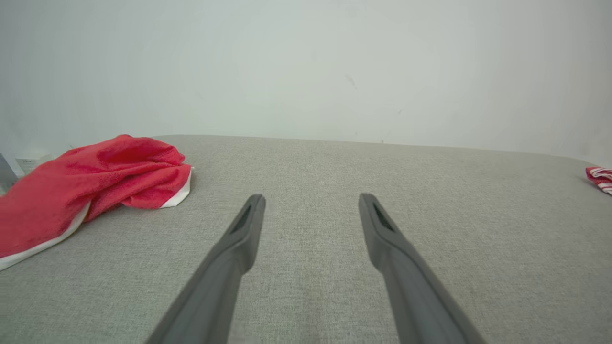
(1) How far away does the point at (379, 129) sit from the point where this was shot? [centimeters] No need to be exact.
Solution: 70 cm
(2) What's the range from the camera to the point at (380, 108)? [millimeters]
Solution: 672 mm
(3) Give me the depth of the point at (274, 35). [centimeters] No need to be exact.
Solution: 58 cm
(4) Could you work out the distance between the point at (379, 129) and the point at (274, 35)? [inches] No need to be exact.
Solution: 15 in
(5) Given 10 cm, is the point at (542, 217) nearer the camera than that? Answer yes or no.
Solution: no
